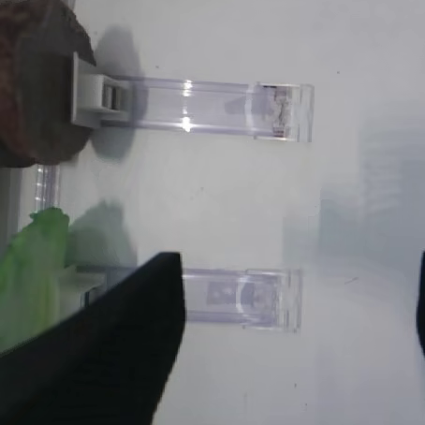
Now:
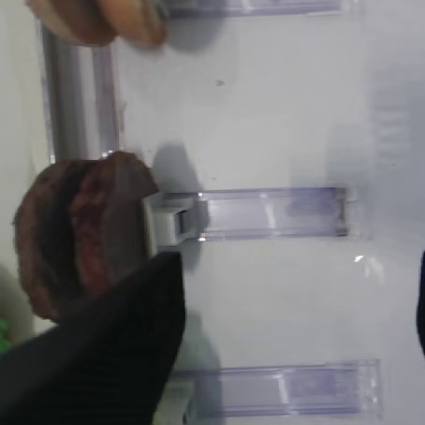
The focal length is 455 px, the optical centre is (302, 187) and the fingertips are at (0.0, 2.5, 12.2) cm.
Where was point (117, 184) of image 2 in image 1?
[45, 19]
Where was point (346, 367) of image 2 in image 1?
[268, 274]
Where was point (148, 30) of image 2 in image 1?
out of view
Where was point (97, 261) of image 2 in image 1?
[6, 75]
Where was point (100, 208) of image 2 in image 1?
[19, 26]
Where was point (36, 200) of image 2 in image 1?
out of view
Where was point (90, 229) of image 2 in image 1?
[4, 40]
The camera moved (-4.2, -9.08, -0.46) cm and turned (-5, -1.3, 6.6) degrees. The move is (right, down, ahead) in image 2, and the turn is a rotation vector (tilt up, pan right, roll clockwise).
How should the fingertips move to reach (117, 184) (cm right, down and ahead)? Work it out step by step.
In image 1: (45, 19)
Lens distortion: small
Corrected for the turn = (45, 19) rotated by (5, 1.3, -6.6) degrees = (30, 6)
Parallax in y = 6 - 184 = -178 px
Pixels from centre = 6 - 187 = -181 px
Depth = (focal length × move down - pixels from centre × move ahead) / parallax = (455 × (-9.08) - (-181) × (-0.46)) / (-178) = (-4131.4 - 83.26) / (-178) = -4214.66 / (-178) = 23.7 cm
Right of the camera = (x - centre x) × depth / focal length = (117 - 302) × 23.7 / 455 = -9.6 cm
Down from the camera = (y - centre y) × depth / focal length = (184 - 187) × 23.7 / 455 = -0.2 cm
Offset = (right, down, depth) - fingertips = (-9.6, -0.2, 23.7) - (0.0, 2.5, 12.2) = (-9.6, -2.7, 11.5) cm
Between the fingers? no
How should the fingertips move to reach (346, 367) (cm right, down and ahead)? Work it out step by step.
In image 1: (268, 274)
Lens distortion: small
Corrected for the turn = (268, 274) rotated by (5, 1.3, -6.6) degrees = (287, 236)
Parallax in y = 236 - 367 = -131 px
Pixels from centre = 236 - 187 = 49 px
Depth = (focal length × move down - pixels from centre × move ahead) / parallax = (455 × (-9.08) - 49 × (-0.46)) / (-131) = (-4131.4 - (-22.54)) / (-131) = -4108.86 / (-131) = 31.4 cm
Right of the camera = (x - centre x) × depth / focal length = (346 - 302) × 31.4 / 455 = 3.0 cm
Down from the camera = (y - centre y) × depth / focal length = (367 - 187) × 31.4 / 455 = 12.4 cm
Offset = (right, down, depth) - fingertips = (3.0, 12.4, 31.4) - (0.0, 2.5, 12.2) = (3.0, 9.9, 19.2) cm
Between the fingers? no
